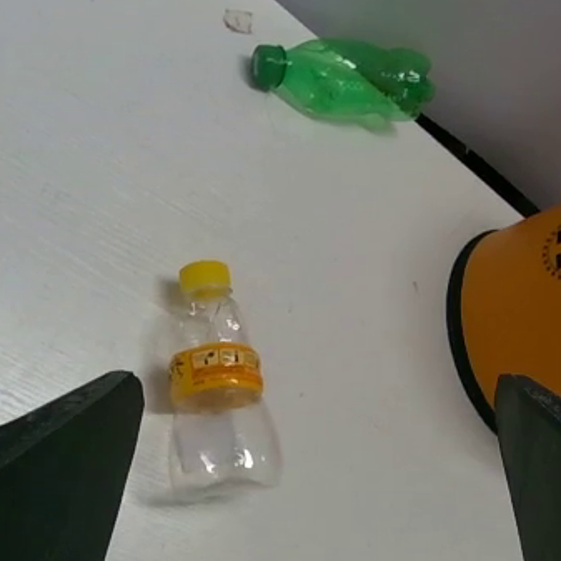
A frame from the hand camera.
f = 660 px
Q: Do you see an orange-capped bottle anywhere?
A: Yes.
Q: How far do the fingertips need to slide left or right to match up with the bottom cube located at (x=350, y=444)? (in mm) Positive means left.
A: Not in this picture.
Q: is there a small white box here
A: No.
